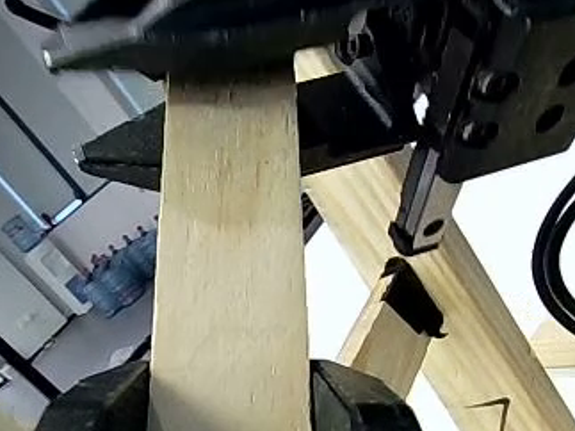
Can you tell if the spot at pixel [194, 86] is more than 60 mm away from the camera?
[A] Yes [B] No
[A] Yes
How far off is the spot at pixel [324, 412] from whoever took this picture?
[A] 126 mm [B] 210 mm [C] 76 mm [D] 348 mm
[C] 76 mm
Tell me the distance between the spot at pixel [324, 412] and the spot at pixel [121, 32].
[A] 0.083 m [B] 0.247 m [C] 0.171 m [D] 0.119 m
[A] 0.083 m
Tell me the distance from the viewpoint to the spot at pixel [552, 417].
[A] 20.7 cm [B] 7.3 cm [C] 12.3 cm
[A] 20.7 cm
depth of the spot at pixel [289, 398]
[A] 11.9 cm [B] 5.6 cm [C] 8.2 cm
[C] 8.2 cm
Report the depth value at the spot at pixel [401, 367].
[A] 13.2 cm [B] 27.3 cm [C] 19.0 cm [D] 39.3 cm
[C] 19.0 cm
